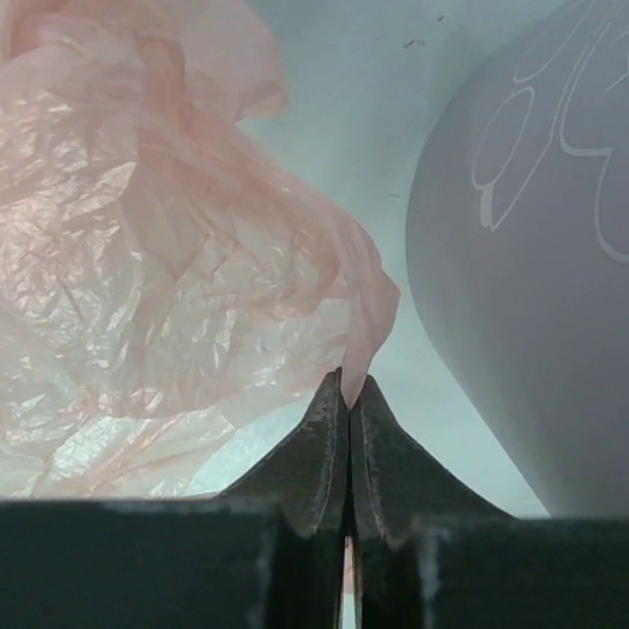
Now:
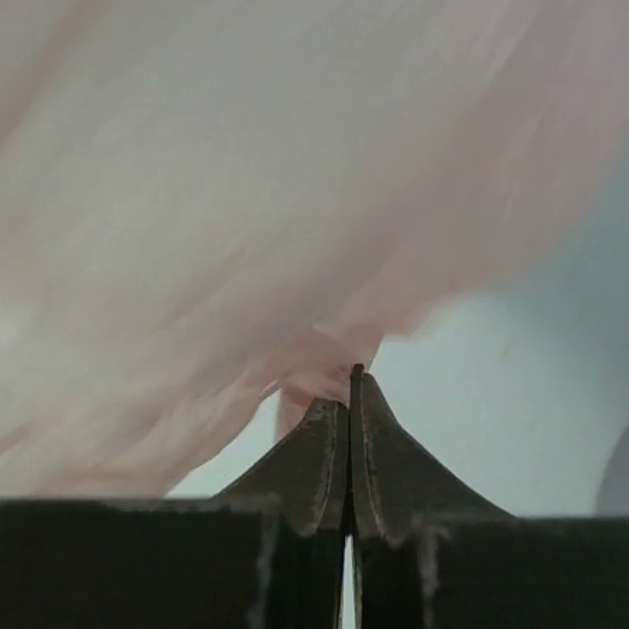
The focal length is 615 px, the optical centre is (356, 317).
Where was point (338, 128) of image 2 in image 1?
out of view
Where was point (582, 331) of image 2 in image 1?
[375, 5]
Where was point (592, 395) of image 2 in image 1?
[398, 89]
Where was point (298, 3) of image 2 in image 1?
out of view
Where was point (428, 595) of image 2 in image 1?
on the gripper
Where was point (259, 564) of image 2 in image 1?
on the gripper
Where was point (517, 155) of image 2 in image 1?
out of view
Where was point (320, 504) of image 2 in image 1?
on the gripper
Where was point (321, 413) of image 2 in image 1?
on the gripper
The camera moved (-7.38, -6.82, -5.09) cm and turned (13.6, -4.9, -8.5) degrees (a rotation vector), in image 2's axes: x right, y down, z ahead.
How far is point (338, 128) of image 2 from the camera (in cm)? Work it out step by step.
Match in image 1: out of view, so can't triangulate
Estimated depth ≈ 29.9 cm
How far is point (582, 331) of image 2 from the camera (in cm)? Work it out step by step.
Match in image 1: (375, 5)
Lens distortion: small
Corrected for the turn = (375, 5) rotated by (-13.6, 4.9, 8.5) degrees = (456, 179)
Parallax in y = 179 − 331 = -152 px
Pixels from centre = 179 − 317 = -138 px
Depth = (focal length × move down − pixels from centre × move ahead) ÷ parallax = (615 × (-6.82) − (-138) × (-5.09)) ÷ (-152) = (-4194.3 − 702.42) ÷ (-152) = -4896.72 ÷ (-152) = 32.2 cm
